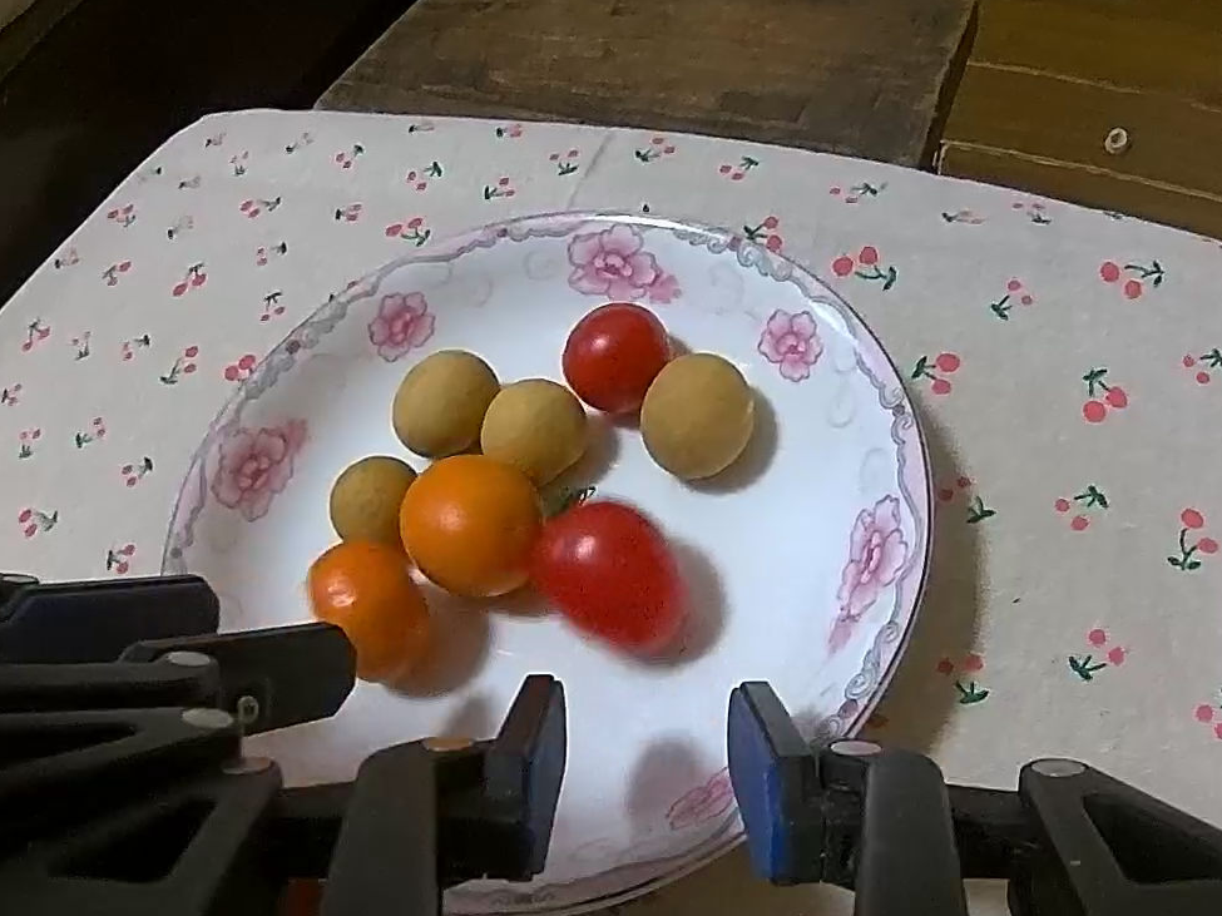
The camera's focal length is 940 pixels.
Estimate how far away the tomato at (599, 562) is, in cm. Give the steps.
Real size ≈ 3.7 cm
Edges: (549, 523), (682, 629)
Apparent size = √((682 − 549)² + (629 − 523)²) = 170 px
Depth = focal length × real size / apparent size = 940 × 3.7 / 170 = 20.5 cm
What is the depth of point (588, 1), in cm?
40.2
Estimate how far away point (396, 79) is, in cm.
39.5
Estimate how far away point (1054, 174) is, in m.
0.65
